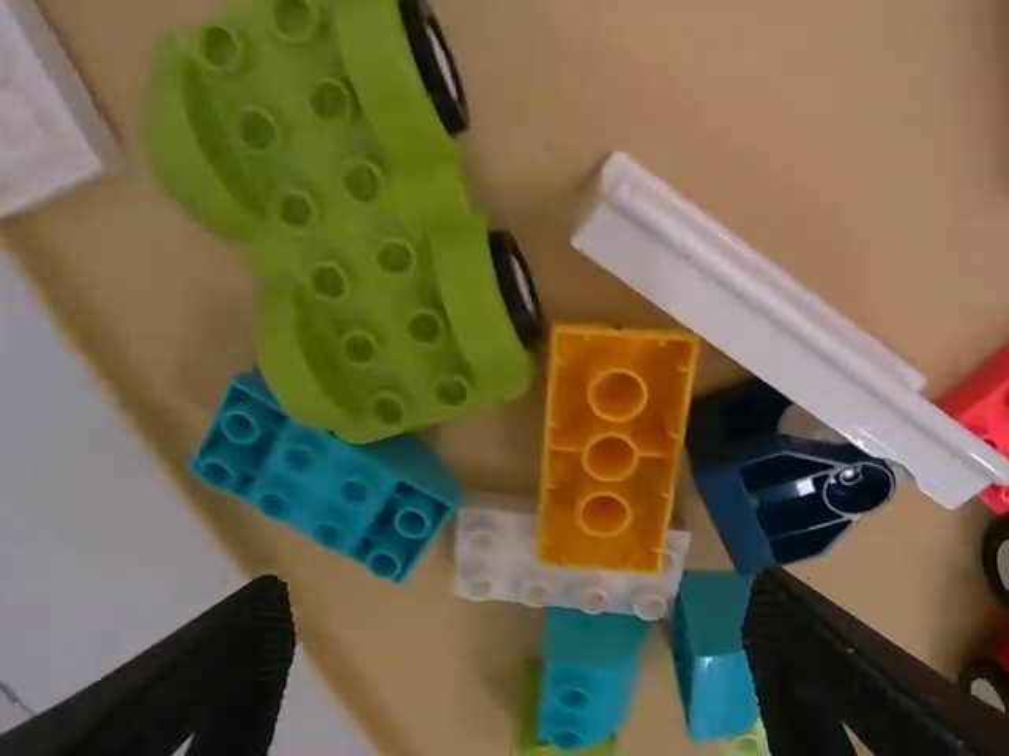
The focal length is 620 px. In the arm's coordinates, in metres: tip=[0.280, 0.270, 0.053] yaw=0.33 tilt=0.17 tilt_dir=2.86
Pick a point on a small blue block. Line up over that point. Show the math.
Small blue block: pixel (590, 649)
Going straight down, the gripper lands at: (551, 447)
Offset right in the image ~ 0.012 m
Offset up in the image ~ -0.062 m
Image right, in the arm's axes = (cos(yaw), sin(yaw)) = (cos(0.33), sin(0.33)) = (0.946, 0.324)
Image up, in the arm's axes = (-sin(yaw), cos(yaw)) = (-0.324, 0.946)
Move = offset right * image right + offset up * image up = 0.012 * (0.946, 0.324) + (-0.062) * (-0.324, 0.946) = (0.031, -0.055) m
Target = tip + move = (0.280, 0.270) + (0.031, -0.055) = (0.311, 0.215) m
Distance to move = sqrt(0.031**2 + (-0.055)**2) = 0.063 m
Lined up already (within 0.02 m)? 0.063 >= 0.02, so no
